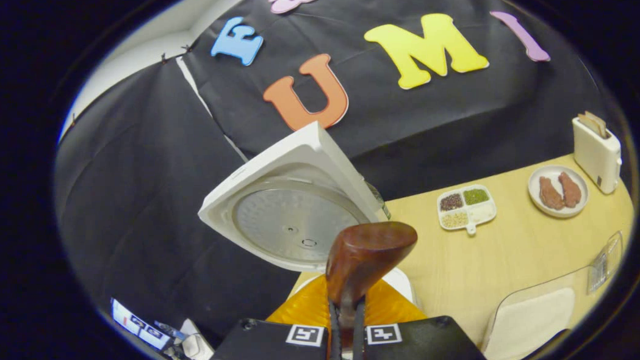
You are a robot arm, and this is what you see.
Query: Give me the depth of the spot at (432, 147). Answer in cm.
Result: About 56.9 centimeters
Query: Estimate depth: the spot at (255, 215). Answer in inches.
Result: About 8.4 inches
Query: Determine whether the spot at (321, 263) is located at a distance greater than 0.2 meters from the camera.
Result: Yes
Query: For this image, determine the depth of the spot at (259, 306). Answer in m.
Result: About 0.962 meters
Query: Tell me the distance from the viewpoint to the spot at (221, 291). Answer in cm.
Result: About 85.4 centimeters
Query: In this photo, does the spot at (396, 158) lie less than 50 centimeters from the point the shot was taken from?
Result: No
